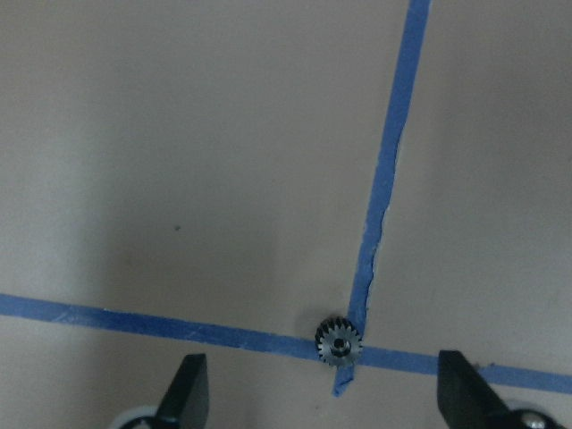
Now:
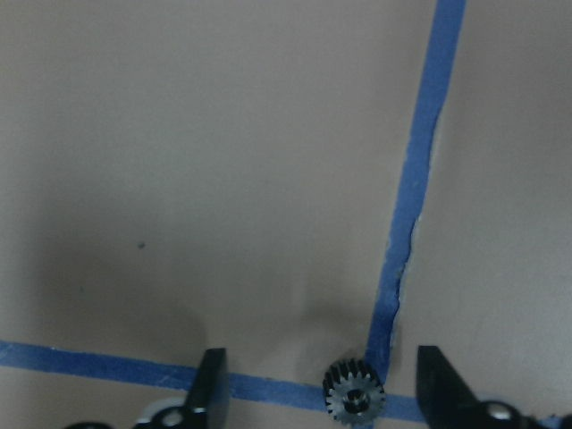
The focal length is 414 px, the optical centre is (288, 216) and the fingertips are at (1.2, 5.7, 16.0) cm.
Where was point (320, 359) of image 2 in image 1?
[313, 317]
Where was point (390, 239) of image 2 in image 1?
[366, 225]
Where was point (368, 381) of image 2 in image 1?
[350, 331]
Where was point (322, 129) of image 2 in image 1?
[314, 140]
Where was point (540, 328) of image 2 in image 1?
[480, 294]
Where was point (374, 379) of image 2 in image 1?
[354, 330]
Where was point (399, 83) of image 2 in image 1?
[372, 107]
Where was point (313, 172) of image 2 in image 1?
[308, 173]
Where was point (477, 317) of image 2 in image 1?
[432, 285]
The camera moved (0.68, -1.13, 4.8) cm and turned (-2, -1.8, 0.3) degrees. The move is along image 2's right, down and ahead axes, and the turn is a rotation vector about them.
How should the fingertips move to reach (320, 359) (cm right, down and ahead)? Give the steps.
Same point in image 1: (313, 317)
Lens distortion: small
Without the rotation = (313, 317) rotated by (2, 1.8, -0.3) degrees = (326, 302)
Parallax in y = 302 - 359 = -57 px
Pixels from centre = 302 - 216 = 86 px
Depth = (focal length · move down - pixels from centre · move ahead) / parallax = (414 · (-1.13) - 86 · 4.8) / (-57) = (-467.82 - 412.8) / (-57) = -880.62 / (-57) = 15.4 cm
Right of the camera = (x - centre x) · depth / focal length = (320 - 288) · 15.4 / 414 = 1.2 cm
Down from the camera = (y - centre y) · depth / focal length = (359 - 216) · 15.4 / 414 = 5.3 cm
From the fingertips = (right, down, depth) - fingertips = (1.2, 5.3, 15.4) - (1.2, 5.7, 16.0) = (0.0, -0.4, -0.6) cm
Would the fingertips close on that exact spot? yes
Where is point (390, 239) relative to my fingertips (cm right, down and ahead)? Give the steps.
Same point in image 1: (366, 225)
Lens distortion: small
Without the rotation = (366, 225) rotated by (2, 1.8, -0.3) degrees = (380, 210)
Parallax in y = 210 - 239 = -29 px
Pixels from centre = 210 - 216 = -6 px
Depth = (focal length · move down - pixels from centre · move ahead) / parallax = (414 · (-1.13) - (-6) · 4.8) / (-29) = (-467.82 - (-28.8)) / (-29) = -439.02 / (-29) = 15.1 cm
Right of the camera = (x - centre x) · depth / focal length = (390 - 288) · 15.1 / 414 = 3.7 cm
Down from the camera = (y - centre y) · depth / focal length = (239 - 216) · 15.1 / 414 = 0.8 cm
From the fingertips = (right, down, depth) - fingertips = (3.7, 0.8, 15.1) - (1.2, 5.7, 16.0) = (2.5, -4.9, -0.9) cm
Would the fingertips close on that exact spot? no
